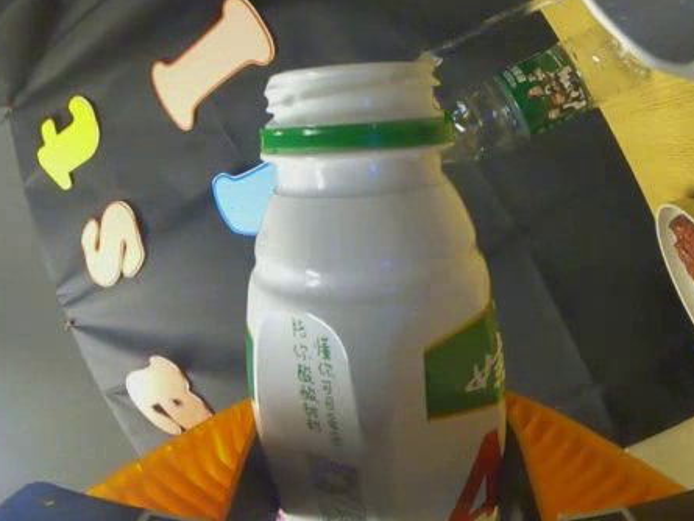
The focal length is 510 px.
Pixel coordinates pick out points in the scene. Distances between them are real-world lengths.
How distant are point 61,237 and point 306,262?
1234 millimetres

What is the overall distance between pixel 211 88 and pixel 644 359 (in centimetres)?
90.8

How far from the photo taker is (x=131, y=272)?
3.376ft

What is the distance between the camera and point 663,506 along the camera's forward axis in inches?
2.58

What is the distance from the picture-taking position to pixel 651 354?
0.679 meters

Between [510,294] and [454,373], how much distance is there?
69.1 centimetres

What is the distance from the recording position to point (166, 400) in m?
1.089

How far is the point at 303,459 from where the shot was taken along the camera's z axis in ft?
0.336

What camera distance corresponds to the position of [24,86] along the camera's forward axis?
99.3 centimetres

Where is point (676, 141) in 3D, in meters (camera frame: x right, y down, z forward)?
(0.254, -0.099, 0.326)

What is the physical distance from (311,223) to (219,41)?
2.935ft

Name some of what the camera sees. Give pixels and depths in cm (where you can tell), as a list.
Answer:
- clear plastic bottle [531, 88]
- white juice bottle [373, 343]: 8.6 cm

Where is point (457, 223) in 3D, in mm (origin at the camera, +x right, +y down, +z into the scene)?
(20, -8, 92)

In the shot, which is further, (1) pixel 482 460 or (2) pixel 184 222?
(2) pixel 184 222

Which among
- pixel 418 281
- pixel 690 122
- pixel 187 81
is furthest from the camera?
pixel 187 81

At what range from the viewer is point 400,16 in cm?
70.3

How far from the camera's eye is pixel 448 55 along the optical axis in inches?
27.52
